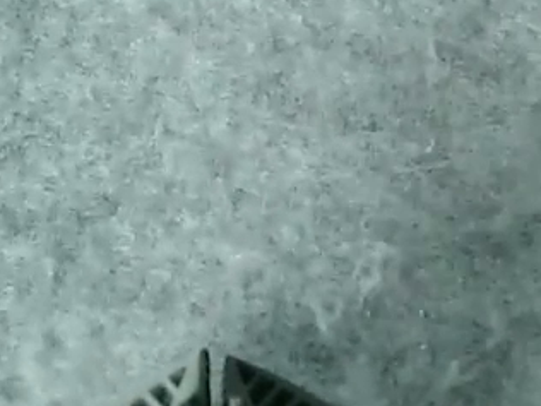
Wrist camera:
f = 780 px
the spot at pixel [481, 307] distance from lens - 16.7 cm
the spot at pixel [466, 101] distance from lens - 17.5 cm
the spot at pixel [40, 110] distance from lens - 17.7 cm
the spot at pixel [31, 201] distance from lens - 17.4 cm
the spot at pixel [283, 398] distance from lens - 11.6 cm
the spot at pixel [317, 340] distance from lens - 16.7 cm
